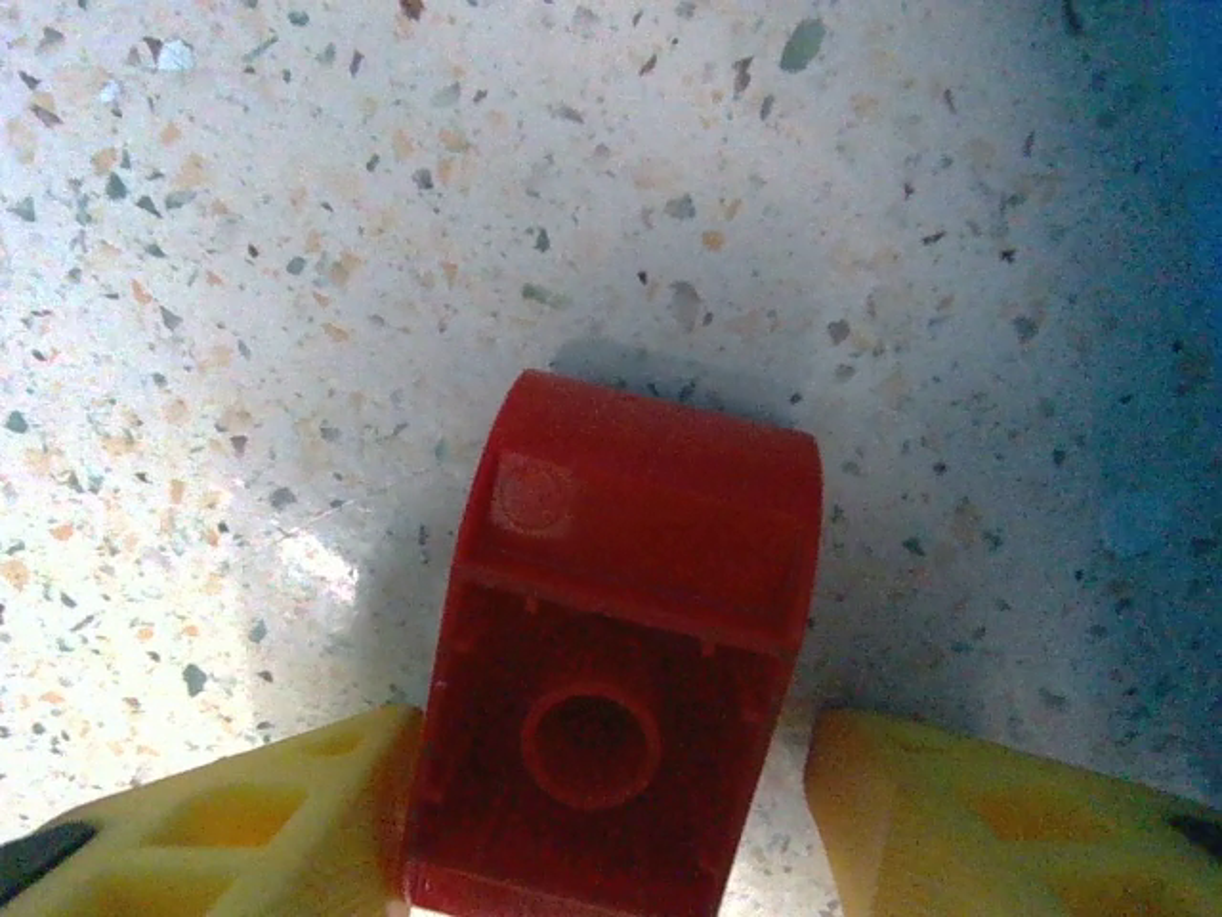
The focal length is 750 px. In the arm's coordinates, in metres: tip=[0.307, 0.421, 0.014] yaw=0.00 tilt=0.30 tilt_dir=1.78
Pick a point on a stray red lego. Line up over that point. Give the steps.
Stray red lego: at (623, 633)
Where the gripper would land: (624, 743)
Error right in the image ≈ 0.001 m
Error up in the image ≈ 0.021 m
Image right, in the arm's axes = (cos(yaw), sin(yaw)) = (cos(0.00), sin(0.00)) = (1.000, 0.000)
Image up, in the arm's axes = (-sin(yaw), cos(yaw)) = (0.000, 1.000)
Move = error right × image right + error up × image up = 0.001 × (1.000, 0.000) + 0.021 × (0.000, 1.000) = (0.001, 0.021) m
Goal = tip + move = (0.307, 0.421) + (0.001, 0.021) = (0.308, 0.442) m
Length of the move = √(0.001² + 0.021²) = 0.021 m
Already lined up (within 0.02 m)? 0.021 ≥ 0.02, so no
